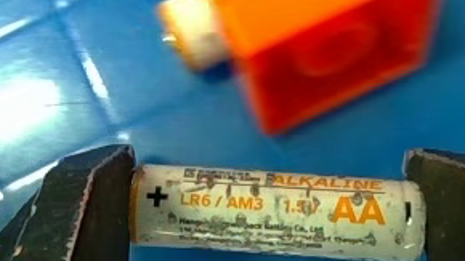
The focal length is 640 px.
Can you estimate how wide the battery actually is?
1.3 cm
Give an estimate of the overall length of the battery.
4.9 cm
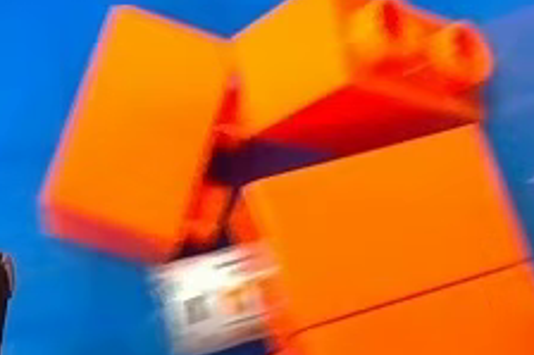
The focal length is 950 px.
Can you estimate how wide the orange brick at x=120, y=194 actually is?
1.9 cm
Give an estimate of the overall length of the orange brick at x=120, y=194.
3.4 cm
